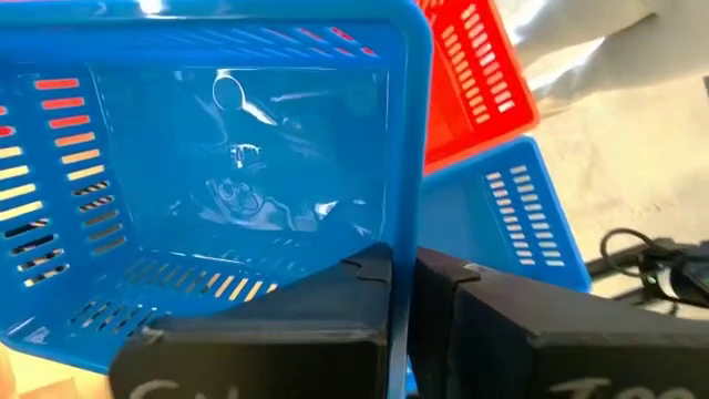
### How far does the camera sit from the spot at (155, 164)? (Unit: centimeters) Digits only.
17.0

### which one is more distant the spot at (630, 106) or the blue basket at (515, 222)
spot at (630, 106)

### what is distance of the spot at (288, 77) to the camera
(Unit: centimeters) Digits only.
14.0

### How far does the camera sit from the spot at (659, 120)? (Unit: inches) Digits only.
53.7

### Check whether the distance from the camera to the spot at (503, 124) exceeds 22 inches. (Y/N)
N

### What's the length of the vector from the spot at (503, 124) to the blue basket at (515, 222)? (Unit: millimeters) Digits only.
77

